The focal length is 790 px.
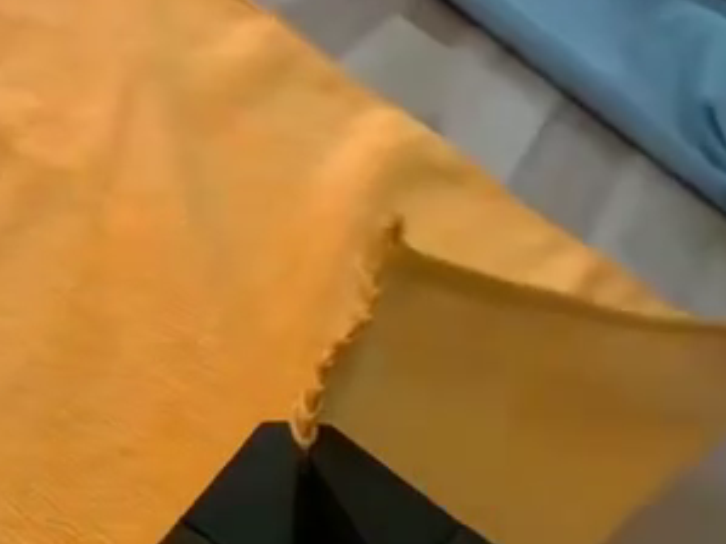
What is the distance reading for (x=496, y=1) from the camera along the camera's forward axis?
1.401 feet

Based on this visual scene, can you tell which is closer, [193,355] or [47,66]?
[193,355]

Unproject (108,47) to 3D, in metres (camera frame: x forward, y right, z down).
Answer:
(0.295, -0.098, -0.086)

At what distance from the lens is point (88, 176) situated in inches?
9.81

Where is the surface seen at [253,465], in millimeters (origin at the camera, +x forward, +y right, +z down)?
(86, -12, 22)

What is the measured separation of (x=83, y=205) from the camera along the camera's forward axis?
0.789 feet

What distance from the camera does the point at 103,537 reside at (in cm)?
17.9

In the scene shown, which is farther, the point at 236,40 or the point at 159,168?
the point at 236,40

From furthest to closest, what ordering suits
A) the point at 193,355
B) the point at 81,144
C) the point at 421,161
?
the point at 421,161, the point at 81,144, the point at 193,355

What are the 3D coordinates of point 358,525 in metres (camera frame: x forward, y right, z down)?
(0.073, -0.001, 0.024)

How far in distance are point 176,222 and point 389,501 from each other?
18.9 cm

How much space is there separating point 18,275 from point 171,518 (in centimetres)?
8.3

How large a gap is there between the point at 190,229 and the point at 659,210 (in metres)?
0.23

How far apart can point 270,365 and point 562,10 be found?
0.30 m

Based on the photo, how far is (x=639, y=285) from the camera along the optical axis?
0.34 m

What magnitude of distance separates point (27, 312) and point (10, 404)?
3.0 cm

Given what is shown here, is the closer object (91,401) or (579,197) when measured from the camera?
(91,401)

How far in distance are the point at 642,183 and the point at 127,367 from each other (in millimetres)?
279

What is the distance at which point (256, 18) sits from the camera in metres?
0.35

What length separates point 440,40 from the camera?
0.41 metres

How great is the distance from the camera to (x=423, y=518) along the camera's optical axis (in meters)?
0.07

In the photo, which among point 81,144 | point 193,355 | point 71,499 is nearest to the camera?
point 71,499

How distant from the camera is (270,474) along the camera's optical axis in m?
0.08
